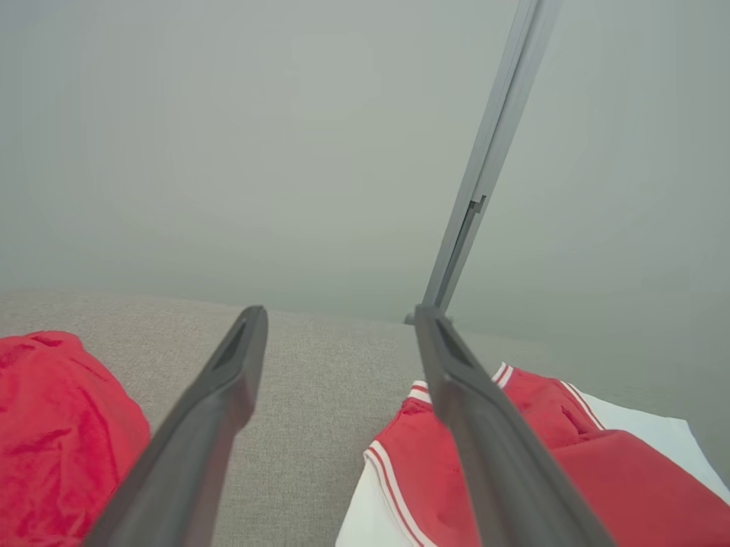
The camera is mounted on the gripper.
What distance is there between the spot at pixel (x=350, y=257) and the spot at pixel (x=58, y=358)?
A) 903 millimeters
B) 517 millimeters
=> B
Where along the depth axis is the spot at pixel (x=58, y=358), counting from the camera?
A) 110 millimeters
B) 51 millimeters
C) 23 millimeters
D) 239 millimeters
=> D
How far is the spot at pixel (x=42, y=178) from me, looking through this camera?
A) 576 millimeters
B) 809 millimeters
=> A
The spot at pixel (x=337, y=387) is how far from the camera?
A) 326 millimeters
B) 146 millimeters
C) 219 millimeters
D) 98 millimeters
=> A
